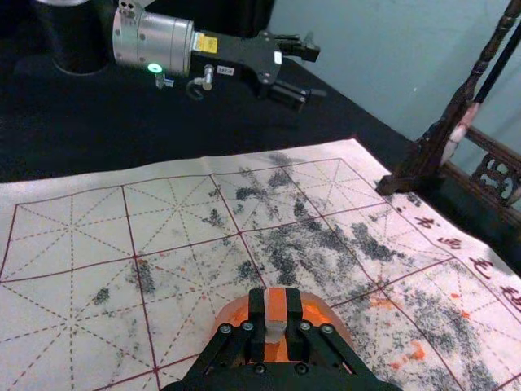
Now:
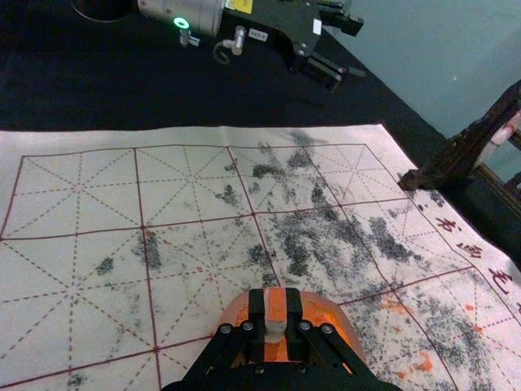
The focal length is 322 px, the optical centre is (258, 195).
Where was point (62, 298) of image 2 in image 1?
[61, 330]
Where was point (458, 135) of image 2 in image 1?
[421, 138]
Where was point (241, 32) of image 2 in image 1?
[209, 69]
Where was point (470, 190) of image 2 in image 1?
[444, 188]
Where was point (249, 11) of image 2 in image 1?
[215, 51]
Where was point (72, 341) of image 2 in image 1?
[73, 370]
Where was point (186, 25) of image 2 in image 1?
[159, 70]
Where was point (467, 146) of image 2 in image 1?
[431, 147]
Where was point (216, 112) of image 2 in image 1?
[196, 145]
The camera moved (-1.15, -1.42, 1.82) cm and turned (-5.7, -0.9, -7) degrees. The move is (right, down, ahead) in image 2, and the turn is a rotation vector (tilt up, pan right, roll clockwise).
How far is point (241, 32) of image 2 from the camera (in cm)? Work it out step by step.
Same point in image 1: (209, 69)
Lens distortion: small
Corrected for the turn = (209, 69) rotated by (5.7, 0.9, 7) degrees = (230, 26)
Disparity in x = 230 - 241 = -11 px
Pixels from centre = 230 - 258 = -28 px
Depth = (focal length * move right - pixels from centre * move ahead) / disparity = (322 * (-1.15) - (-28) * 1.82) / (-11) = (-370.3 - (-50.96)) / (-11) = -319.34 / (-11) = 29.0 cm
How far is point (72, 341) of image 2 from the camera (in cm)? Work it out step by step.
Same point in image 1: (73, 370)
Lens distortion: small
Corrected for the turn = (73, 370) rotated by (5.7, 0.9, 7) degrees = (71, 307)
Disparity in y = 307 - 341 = -34 px
Pixels from centre = 307 - 195 = 112 px
Depth = (focal length * move down - pixels from centre * move ahead) / disparity = (322 * (-1.42) - 112 * 1.82) / (-34) = (-457.24 - 203.84) / (-34) = -661.08 / (-34) = 19.4 cm
